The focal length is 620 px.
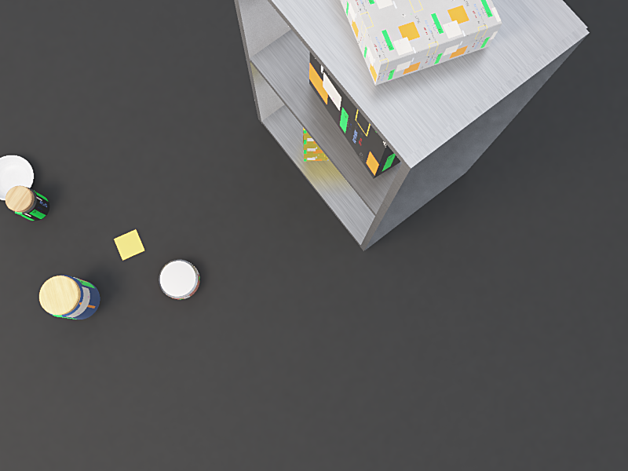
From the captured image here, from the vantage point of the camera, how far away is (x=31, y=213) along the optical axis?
1.338m

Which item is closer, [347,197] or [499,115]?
[499,115]

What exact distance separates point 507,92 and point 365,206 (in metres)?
0.636

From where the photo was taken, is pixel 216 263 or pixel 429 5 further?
pixel 216 263

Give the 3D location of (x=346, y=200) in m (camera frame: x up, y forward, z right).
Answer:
(0.079, 1.403, 0.074)

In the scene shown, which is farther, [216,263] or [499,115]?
[216,263]

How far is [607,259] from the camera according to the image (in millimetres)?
1399

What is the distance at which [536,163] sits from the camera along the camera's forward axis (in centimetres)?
143.9

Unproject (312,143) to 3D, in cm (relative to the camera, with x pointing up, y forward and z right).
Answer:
(19.3, 129.8, -0.2)

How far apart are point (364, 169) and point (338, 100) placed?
0.468 feet

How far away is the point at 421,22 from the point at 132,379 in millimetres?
972

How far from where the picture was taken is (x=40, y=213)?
1.368m

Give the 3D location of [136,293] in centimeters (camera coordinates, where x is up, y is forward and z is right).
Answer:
(-12.9, 137.1, -39.2)

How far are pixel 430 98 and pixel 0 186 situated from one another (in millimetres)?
1062

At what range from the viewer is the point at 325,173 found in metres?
1.414

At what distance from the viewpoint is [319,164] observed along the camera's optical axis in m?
1.418

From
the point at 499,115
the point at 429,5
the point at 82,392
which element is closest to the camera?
the point at 429,5

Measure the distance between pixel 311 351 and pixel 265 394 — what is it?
0.134m

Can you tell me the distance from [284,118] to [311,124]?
34.4 cm

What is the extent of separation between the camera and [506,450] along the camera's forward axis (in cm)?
131.9

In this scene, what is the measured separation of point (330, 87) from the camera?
1008 mm

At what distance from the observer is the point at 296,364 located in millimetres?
1347

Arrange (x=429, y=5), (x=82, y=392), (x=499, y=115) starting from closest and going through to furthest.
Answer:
(x=429, y=5) → (x=499, y=115) → (x=82, y=392)
